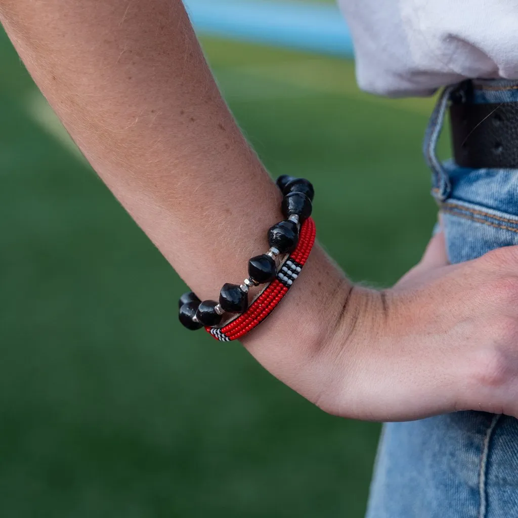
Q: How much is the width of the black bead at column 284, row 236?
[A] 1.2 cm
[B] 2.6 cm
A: A
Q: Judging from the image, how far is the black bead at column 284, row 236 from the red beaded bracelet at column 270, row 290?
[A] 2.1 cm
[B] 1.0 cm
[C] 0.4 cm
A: A
